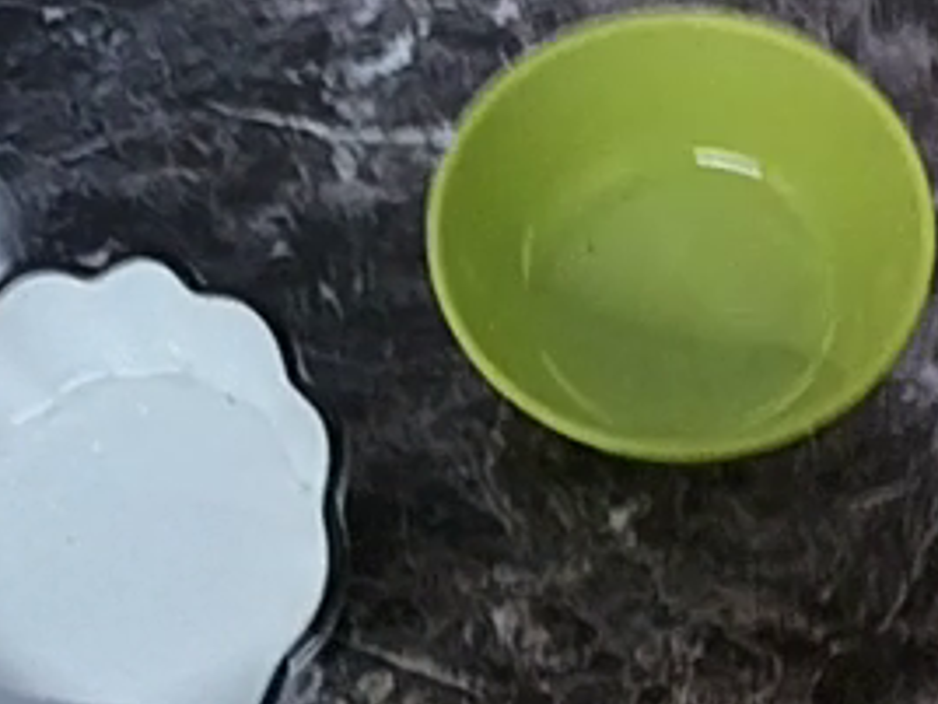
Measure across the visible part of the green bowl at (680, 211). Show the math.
Real size ≈ 11.2 cm
Opposite edges: (428, 236), (932, 236)
Size in the image = 932 − 428 = 504 px
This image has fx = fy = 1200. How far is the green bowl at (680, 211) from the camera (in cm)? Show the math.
Depth = focal length × real size / size in the image = 1200 × 11.2 / 504 = 26.7 cm
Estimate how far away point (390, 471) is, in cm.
30.4
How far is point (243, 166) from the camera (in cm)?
35.3
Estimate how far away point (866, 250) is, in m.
0.26
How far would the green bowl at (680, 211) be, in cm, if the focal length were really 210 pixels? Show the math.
Depth = focal length × real size / size in the image = 210 × 11.2 / 504 = 4.7 cm
